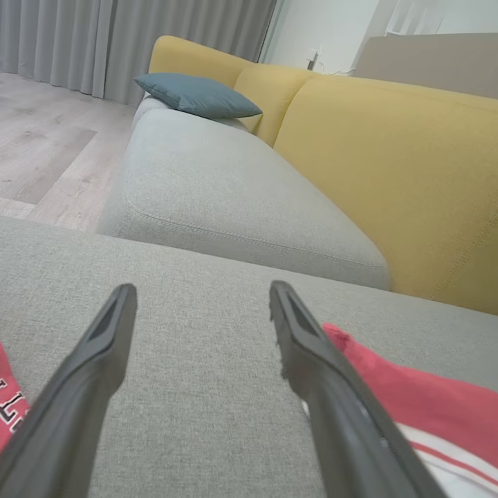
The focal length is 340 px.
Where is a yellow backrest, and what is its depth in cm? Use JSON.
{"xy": [485, 185], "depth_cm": 55.8}
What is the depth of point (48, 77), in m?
3.135
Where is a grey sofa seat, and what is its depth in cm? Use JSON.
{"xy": [205, 431], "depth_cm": 19.5}
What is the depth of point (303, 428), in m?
0.212
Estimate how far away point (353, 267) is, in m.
0.622
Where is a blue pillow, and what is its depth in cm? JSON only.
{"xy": [196, 95], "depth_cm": 149.5}
